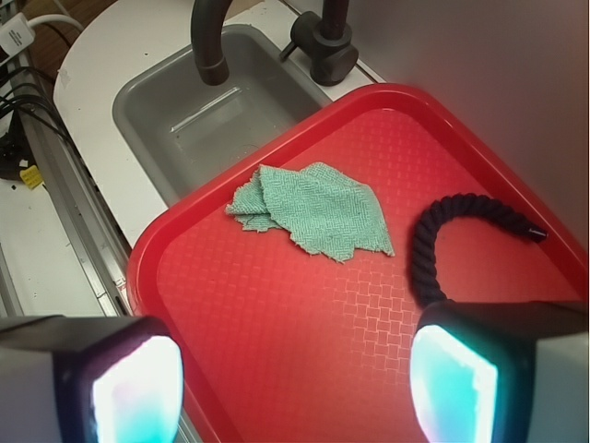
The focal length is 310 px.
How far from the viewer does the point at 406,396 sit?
8.00 inches

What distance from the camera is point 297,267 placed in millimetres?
235

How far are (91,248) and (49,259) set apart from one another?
47 millimetres

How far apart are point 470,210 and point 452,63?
0.387 ft

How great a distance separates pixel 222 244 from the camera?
24.5 cm

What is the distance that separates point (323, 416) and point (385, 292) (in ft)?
0.321

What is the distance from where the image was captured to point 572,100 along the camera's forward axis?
0.174m

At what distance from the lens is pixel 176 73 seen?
12.34 inches

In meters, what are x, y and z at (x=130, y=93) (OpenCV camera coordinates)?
(-0.154, -0.136, 0.304)

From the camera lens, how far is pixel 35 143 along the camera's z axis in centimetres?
29.2

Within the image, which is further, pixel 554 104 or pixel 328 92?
pixel 328 92

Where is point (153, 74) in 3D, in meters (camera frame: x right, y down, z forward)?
(-0.132, -0.157, 0.307)

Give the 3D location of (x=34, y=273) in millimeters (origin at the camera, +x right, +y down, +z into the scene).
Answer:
(-218, 42, 255)

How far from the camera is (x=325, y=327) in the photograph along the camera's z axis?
221mm

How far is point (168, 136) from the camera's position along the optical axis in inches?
12.67

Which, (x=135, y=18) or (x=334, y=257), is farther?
(x=135, y=18)

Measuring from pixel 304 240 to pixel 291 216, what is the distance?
0.022 m

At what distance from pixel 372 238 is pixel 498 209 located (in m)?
0.102

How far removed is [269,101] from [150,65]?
0.133 metres

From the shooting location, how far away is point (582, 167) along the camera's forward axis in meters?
0.190

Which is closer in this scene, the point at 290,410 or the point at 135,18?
the point at 290,410
